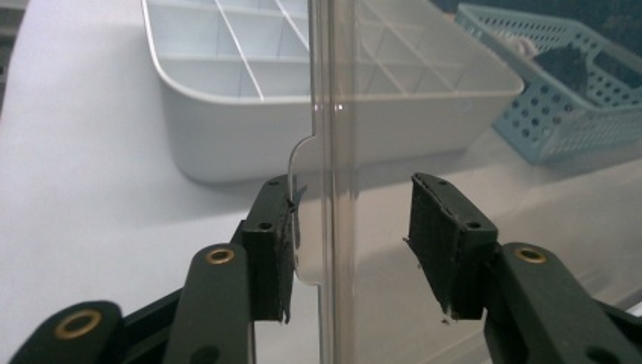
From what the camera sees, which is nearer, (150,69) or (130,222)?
(130,222)

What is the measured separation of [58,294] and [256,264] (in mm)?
147

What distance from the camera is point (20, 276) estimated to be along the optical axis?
16.0 centimetres

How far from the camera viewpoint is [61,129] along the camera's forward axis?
0.736ft

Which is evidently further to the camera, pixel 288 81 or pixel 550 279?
pixel 288 81

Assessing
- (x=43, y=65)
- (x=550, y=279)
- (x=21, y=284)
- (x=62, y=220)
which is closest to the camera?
(x=550, y=279)

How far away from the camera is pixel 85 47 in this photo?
28.9cm

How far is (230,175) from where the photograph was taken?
0.222 m

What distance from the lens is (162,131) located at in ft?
0.814

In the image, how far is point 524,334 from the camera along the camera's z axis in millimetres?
53

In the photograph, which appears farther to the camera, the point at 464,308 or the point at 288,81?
the point at 288,81

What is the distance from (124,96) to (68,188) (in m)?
0.097

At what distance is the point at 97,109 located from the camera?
245mm

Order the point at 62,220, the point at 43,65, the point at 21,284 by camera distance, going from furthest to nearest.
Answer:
the point at 43,65 > the point at 62,220 > the point at 21,284

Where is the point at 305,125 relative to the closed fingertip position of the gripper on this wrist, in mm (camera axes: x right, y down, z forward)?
(-20, -42, 94)

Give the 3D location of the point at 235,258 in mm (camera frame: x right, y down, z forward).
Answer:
(-18, 16, 68)

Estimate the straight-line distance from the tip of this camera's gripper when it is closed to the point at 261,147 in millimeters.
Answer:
112

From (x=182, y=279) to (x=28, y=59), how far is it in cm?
23.2

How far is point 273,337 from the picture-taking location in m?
0.173

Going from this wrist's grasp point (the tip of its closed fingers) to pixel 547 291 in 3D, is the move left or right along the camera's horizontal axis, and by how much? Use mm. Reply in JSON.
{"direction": "right", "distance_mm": 29}

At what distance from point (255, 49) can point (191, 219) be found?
192mm

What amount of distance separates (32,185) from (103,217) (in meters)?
0.047

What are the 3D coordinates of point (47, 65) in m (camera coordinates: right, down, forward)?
(-0.219, -0.093, 0.262)

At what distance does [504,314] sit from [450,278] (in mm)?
13

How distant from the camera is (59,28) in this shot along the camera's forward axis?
0.297m

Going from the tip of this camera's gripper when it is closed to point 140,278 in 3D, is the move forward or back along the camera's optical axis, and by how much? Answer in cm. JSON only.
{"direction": "forward", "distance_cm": 6.2}

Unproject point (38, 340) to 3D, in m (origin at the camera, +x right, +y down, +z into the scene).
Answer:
(-0.043, 0.024, 0.050)
